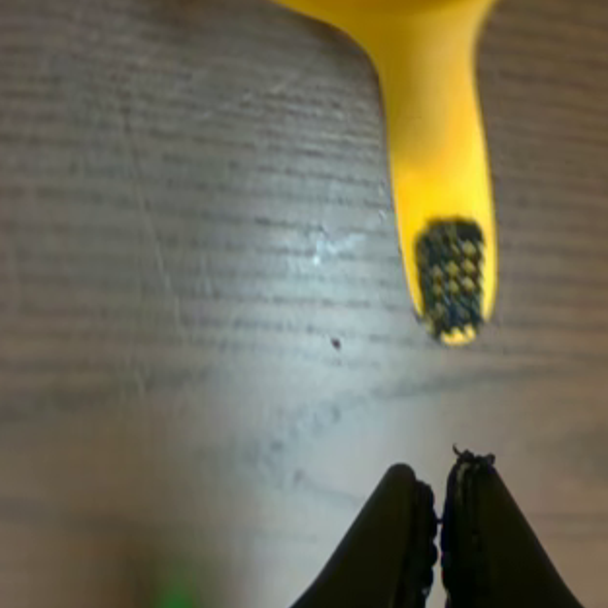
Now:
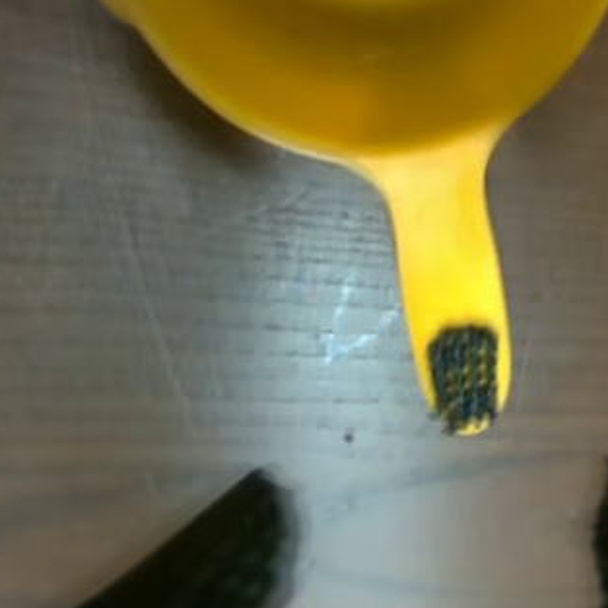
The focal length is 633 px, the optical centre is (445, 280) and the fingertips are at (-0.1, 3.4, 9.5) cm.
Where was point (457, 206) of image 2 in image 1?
[446, 84]
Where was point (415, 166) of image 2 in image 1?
[406, 35]
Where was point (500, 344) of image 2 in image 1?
[484, 243]
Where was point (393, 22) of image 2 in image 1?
out of view
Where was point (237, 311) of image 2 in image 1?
[228, 204]
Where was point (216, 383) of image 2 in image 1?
[206, 281]
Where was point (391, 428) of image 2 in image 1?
[378, 335]
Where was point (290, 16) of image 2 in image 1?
out of view
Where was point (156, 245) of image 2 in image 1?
[148, 129]
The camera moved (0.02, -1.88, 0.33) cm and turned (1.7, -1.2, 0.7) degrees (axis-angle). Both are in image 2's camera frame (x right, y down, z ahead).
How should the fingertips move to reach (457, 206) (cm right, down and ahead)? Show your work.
In image 1: (446, 84)
Lens distortion: small
Without the rotation = (446, 84) rotated by (-1.7, 1.2, -0.7) degrees = (457, 104)
Shift in y = 104 − 206 = -102 px
Pixels from centre = 104 − 280 = -176 px
Depth = (focal length × move down − pixels from centre × move ahead) ÷ shift = (633 × (-1.88) − (-176) × 0.33) ÷ (-102) = (-1190.04 − (-58.08)) ÷ (-102) = -1131.96 ÷ (-102) = 11.1 cm
Right of the camera = (x − centre x) × depth ÷ focal length = (457 − 445) × 11.1 ÷ 633 = 0.2 cm
Down from the camera = (y − centre y) × depth ÷ focal length = (206 − 280) × 11.1 ÷ 633 = -1.3 cm
From the fingertips = (right, down, depth) − fingertips = (0.2, -1.3, 11.1) − (-0.1, 3.4, 9.5) = (0.3, -4.7, 1.6) cm
Is that point where the fingertips would close? no
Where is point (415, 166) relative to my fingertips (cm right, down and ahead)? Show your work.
In image 1: (406, 35)
Lens distortion: small
Without the rotation = (406, 35) rotated by (-1.7, 1.2, -0.7) degrees = (417, 57)
Shift in y = 57 − 166 = -109 px
Pixels from centre = 57 − 280 = -223 px
Depth = (focal length × move down − pixels from centre × move ahead) ÷ shift = (633 × (-1.88) − (-223) × 0.33) ÷ (-109) = (-1190.04 − (-73.59)) ÷ (-109) = -1116.45 ÷ (-109) = 10.2 cm
Right of the camera = (x − centre x) × depth ÷ focal length = (415 − 445) × 10.2 ÷ 633 = -0.5 cm
Down from the camera = (y − centre y) × depth ÷ focal length = (166 − 280) × 10.2 ÷ 633 = -1.8 cm
From the fingertips = (right, down, depth) − fingertips = (-0.5, -1.8, 10.2) − (-0.1, 3.4, 9.5) = (-0.4, -5.2, 0.7) cm
Is that point where the fingertips would close? no
